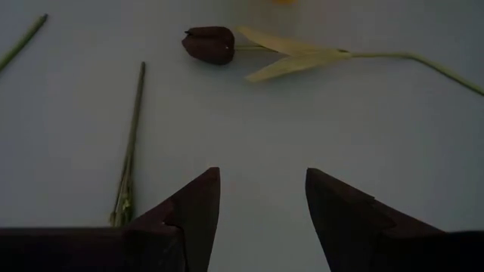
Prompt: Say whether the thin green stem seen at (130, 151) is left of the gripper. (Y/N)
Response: Y.

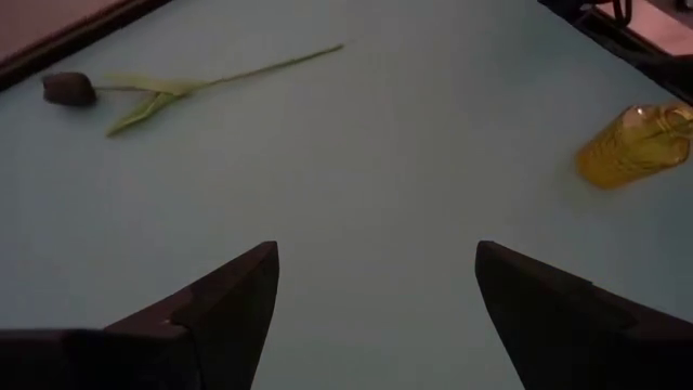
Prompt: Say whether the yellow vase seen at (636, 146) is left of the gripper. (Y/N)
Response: N.

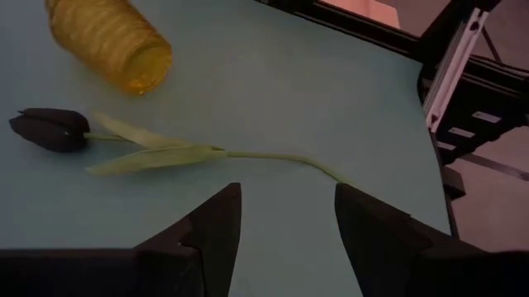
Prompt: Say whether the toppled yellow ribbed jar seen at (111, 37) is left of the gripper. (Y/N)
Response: Y.

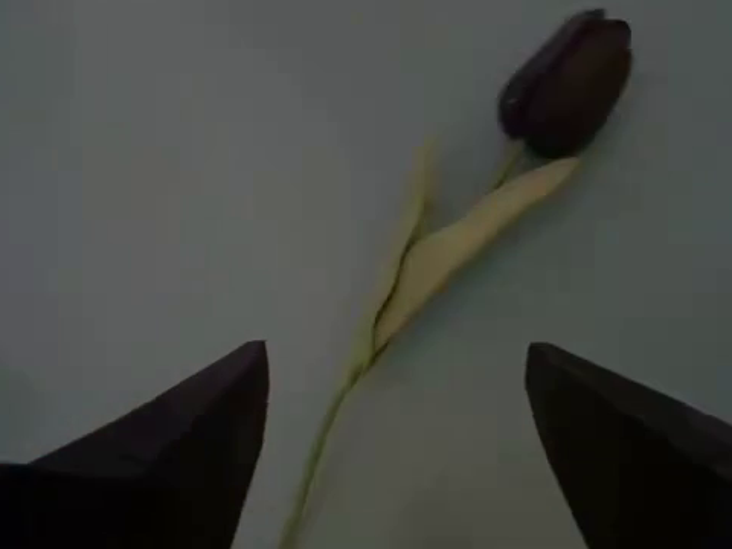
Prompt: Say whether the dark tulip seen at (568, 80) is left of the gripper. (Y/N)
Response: N.

